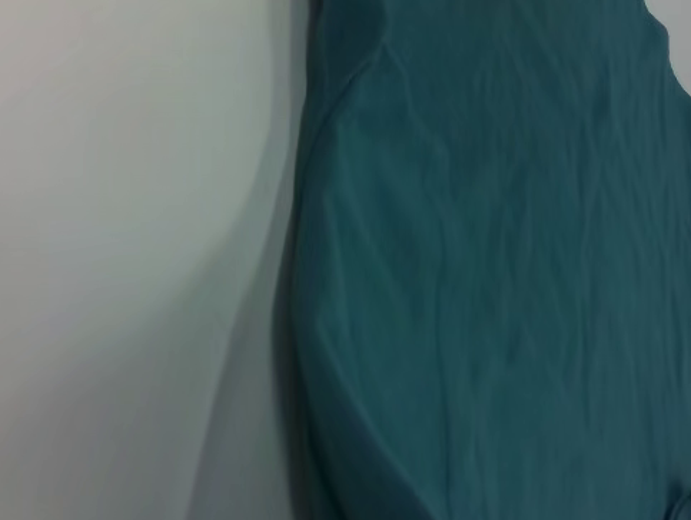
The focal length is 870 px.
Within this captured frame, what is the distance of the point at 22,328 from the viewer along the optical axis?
0.17 m

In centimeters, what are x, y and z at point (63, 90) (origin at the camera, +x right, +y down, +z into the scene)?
(-6.2, -3.7, 19.1)

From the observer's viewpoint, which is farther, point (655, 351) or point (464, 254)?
point (655, 351)

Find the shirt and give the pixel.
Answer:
[508, 302]

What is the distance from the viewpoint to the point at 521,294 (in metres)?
0.39

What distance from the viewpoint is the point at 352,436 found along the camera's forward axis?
0.762ft

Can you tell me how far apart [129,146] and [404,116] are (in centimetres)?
13.2

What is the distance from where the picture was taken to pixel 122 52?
20.9 centimetres

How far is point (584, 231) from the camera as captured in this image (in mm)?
486

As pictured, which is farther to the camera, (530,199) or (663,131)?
(663,131)

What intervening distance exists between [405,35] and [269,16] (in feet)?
0.28

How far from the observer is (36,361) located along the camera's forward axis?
171mm

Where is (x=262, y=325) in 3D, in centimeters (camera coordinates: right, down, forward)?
(-2.2, 1.8, 23.3)

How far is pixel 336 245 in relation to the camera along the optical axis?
0.841ft

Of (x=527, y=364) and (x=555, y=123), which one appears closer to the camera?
(x=527, y=364)

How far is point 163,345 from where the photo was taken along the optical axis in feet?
0.66

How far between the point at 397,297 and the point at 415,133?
68 mm
